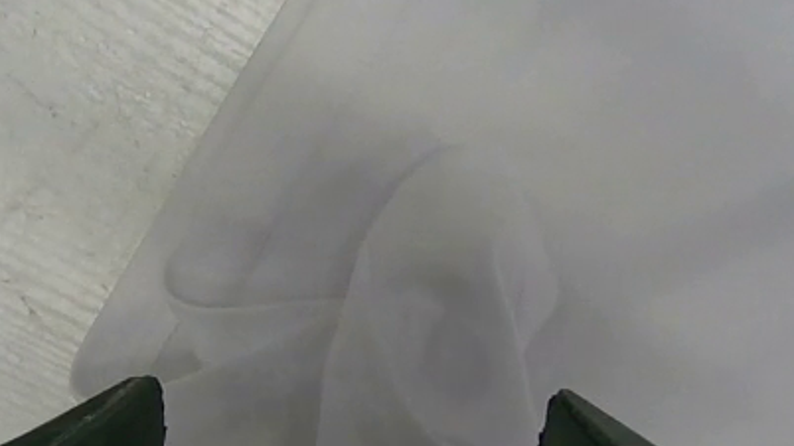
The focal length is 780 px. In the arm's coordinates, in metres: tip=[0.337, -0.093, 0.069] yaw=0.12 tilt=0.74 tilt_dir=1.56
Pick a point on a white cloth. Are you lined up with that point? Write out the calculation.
White cloth: pixel (627, 117)
Where the gripper would land if lowered straight down: (335, 350)
Offset right in the image ≈ 0.072 m
Offset up in the image ≈ 0.060 m
Image right, in the arm's axes = (cos(yaw), sin(yaw)) = (cos(0.12), sin(0.12)) = (0.993, 0.120)
Image up, in the arm's axes = (-sin(yaw), cos(yaw)) = (-0.120, 0.993)
Move = offset right × image right + offset up × image up = 0.072 × (0.993, 0.120) + 0.060 × (-0.120, 0.993) = (0.064, 0.068) m
Target = tip + move = (0.337, -0.093) + (0.064, 0.068) = (0.401, -0.025) m
Distance to move = √(0.064² + 0.068²) = 0.093 m
Lined up (within 0.02 m)? 0.093 ≥ 0.02, so no
